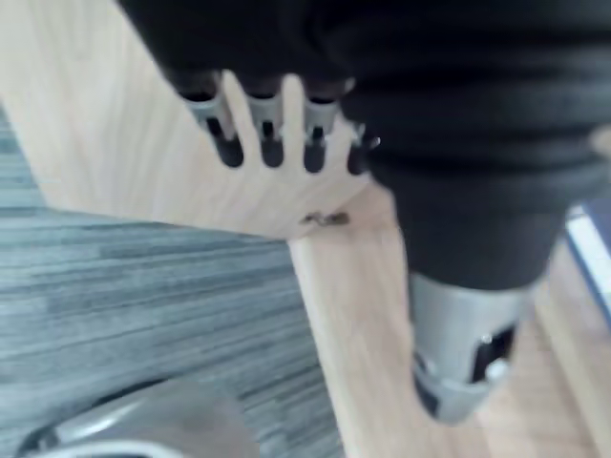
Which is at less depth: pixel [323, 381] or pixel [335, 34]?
pixel [335, 34]
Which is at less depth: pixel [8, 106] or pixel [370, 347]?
pixel [8, 106]
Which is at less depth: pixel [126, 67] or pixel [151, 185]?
pixel [126, 67]
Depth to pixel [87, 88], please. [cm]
24.8
